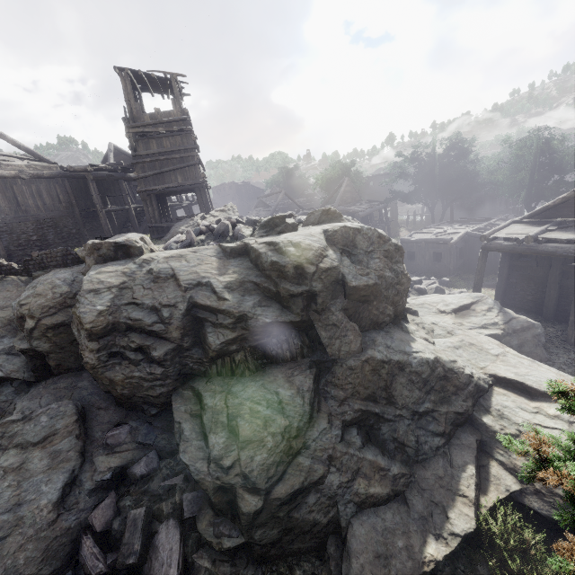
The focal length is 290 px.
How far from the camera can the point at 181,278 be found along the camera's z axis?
827 centimetres

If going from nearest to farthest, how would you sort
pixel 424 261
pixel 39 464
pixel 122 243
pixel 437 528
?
pixel 437 528 → pixel 39 464 → pixel 122 243 → pixel 424 261

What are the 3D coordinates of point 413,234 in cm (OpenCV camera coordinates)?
(1181, -492, 2689)

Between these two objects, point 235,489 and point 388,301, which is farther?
point 388,301

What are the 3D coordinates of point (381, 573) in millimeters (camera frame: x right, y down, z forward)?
(1805, 5501, 5527)

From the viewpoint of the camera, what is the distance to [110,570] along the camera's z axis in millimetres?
5996

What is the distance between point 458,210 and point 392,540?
1903 inches

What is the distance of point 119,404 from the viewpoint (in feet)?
28.2

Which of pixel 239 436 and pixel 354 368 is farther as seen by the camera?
pixel 354 368

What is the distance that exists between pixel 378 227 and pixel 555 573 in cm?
3202

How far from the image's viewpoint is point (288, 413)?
23.0 ft

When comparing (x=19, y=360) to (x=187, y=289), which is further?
(x=19, y=360)

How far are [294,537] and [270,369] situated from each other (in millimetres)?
3716

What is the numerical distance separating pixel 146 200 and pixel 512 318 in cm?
2002

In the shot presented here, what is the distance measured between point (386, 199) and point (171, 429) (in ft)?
130

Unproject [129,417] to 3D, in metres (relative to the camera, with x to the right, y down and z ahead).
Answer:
(-4.67, 3.85, 8.52)

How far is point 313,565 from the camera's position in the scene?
621 cm

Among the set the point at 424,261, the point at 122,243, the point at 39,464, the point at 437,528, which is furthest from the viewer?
the point at 424,261

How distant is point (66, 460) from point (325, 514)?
21.8 ft

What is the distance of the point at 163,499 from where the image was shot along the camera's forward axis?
22.7 feet

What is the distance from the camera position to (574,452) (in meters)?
3.21

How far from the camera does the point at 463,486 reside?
6.54 metres

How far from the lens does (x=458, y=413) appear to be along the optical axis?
7.81 m
